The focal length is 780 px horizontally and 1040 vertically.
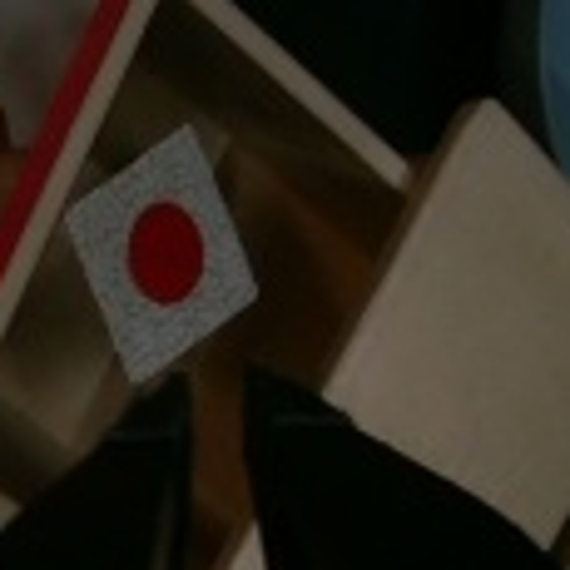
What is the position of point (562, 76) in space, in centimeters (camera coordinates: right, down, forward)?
(11.5, -6.5, 34.8)

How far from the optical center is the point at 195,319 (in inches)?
8.27

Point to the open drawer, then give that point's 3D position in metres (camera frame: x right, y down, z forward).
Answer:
(27, 215), at (-0.063, -0.013, 0.185)

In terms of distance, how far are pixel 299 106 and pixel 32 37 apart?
0.115 metres

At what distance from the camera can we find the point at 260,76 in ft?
0.722

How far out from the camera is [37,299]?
27.9cm

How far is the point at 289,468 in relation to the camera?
0.347ft

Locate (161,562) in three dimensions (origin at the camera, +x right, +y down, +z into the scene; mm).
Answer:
(-14, 24, 88)

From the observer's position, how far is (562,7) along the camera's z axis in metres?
0.345

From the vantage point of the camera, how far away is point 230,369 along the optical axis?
28.7 centimetres

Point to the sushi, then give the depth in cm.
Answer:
(166, 240), 20.8 cm

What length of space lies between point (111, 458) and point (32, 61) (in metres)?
0.199

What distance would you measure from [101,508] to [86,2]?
0.218m

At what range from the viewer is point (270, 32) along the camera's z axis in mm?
304

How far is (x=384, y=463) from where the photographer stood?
0.339ft

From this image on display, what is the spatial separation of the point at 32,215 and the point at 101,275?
0.025 metres
